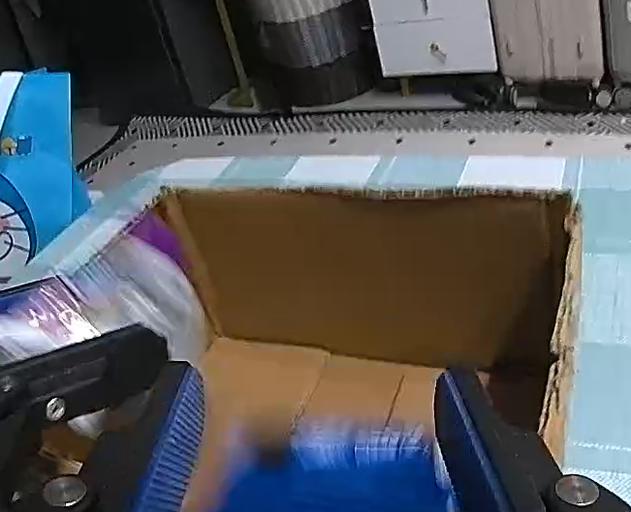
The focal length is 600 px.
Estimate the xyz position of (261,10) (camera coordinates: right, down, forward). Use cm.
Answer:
(-20.6, -92.5, 210.6)

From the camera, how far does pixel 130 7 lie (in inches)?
86.48

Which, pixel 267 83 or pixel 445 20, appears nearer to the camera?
pixel 445 20

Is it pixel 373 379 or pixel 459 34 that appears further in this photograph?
pixel 459 34

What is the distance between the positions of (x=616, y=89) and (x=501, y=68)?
409 mm

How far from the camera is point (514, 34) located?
1809mm

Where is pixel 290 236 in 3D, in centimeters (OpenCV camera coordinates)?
(-1.2, -1.0, 29.6)

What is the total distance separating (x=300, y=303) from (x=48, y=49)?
2899 millimetres

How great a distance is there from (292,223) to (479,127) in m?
1.693

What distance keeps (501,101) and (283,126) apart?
804 mm

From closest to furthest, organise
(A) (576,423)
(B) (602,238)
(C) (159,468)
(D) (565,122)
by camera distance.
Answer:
(C) (159,468)
(A) (576,423)
(B) (602,238)
(D) (565,122)

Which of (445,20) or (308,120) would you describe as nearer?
(445,20)

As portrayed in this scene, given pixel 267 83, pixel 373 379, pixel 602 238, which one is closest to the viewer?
pixel 373 379

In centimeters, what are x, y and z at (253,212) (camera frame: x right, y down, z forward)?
(-3.1, -2.2, 29.6)

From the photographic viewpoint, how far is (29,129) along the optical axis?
0.589 meters

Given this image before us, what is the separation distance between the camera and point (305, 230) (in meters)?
0.289

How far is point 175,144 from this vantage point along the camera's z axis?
2258 millimetres

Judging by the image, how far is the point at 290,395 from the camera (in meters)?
0.317

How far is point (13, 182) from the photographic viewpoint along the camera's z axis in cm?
59.8

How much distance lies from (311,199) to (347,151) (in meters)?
1.680

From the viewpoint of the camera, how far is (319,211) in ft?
0.912

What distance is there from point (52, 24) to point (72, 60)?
226 mm

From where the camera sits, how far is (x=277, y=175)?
57.7cm
